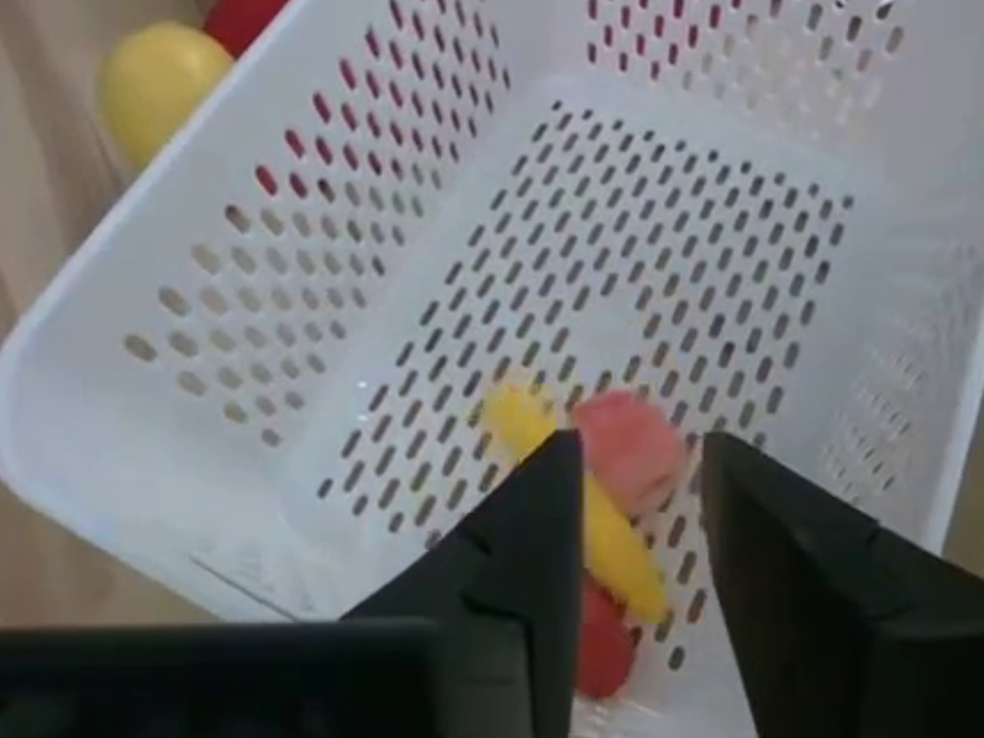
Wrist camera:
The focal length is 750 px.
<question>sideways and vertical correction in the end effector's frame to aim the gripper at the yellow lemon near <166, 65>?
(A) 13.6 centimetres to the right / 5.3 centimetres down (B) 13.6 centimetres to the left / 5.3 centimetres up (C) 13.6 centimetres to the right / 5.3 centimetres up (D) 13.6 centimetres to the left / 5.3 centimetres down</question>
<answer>B</answer>
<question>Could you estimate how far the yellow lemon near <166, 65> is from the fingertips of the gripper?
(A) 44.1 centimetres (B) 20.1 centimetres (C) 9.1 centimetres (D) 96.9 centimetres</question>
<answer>B</answer>
